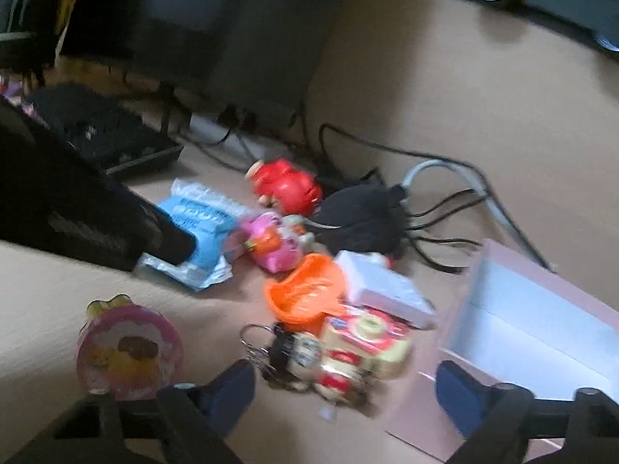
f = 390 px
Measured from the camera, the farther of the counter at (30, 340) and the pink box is the pink box.
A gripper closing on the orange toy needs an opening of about 0.056 meters.
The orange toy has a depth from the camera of 0.253 meters.
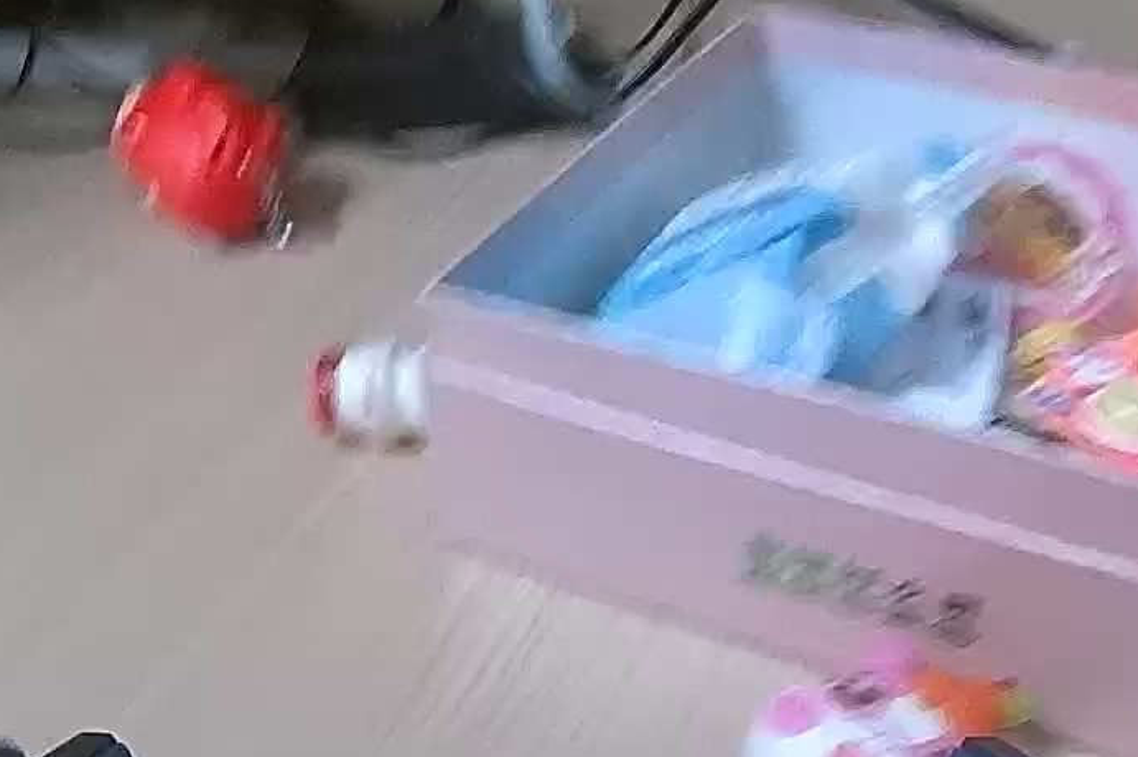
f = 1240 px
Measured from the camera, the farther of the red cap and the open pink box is the red cap.
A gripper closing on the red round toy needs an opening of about 0.052 meters.
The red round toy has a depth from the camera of 0.377 meters.
